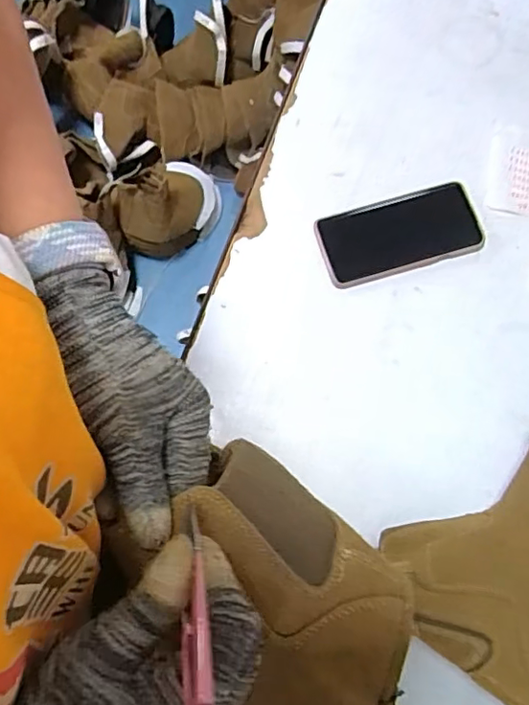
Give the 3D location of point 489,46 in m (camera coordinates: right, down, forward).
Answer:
(0.253, -0.345, 0.692)

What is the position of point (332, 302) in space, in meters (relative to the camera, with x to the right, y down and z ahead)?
(0.068, -0.049, 0.597)

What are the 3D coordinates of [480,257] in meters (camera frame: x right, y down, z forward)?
(0.223, -0.097, 0.618)

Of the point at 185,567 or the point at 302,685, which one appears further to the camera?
the point at 302,685

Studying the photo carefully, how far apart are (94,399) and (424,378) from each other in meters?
0.393

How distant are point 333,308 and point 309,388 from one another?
8.6 centimetres

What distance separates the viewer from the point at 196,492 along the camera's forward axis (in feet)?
0.929

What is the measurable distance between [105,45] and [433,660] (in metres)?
1.528

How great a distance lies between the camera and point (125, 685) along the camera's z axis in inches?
8.64

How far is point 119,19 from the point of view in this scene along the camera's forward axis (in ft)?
4.873

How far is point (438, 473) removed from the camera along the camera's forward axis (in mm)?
541

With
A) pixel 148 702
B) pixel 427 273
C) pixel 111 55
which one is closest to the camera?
pixel 148 702

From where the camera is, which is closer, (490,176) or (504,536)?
(504,536)

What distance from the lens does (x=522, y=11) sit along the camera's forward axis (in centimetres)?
71.3

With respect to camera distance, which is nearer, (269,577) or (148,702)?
(148,702)

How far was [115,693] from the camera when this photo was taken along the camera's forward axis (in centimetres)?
21.5

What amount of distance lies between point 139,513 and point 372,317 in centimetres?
38.0

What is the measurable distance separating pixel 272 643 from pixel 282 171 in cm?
49.4

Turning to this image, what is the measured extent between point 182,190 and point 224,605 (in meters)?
1.326

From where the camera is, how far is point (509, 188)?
643mm

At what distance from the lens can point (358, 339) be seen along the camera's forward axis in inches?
23.12

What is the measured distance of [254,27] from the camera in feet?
4.991

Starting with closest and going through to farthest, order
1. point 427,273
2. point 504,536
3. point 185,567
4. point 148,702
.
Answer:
1. point 148,702
2. point 185,567
3. point 504,536
4. point 427,273
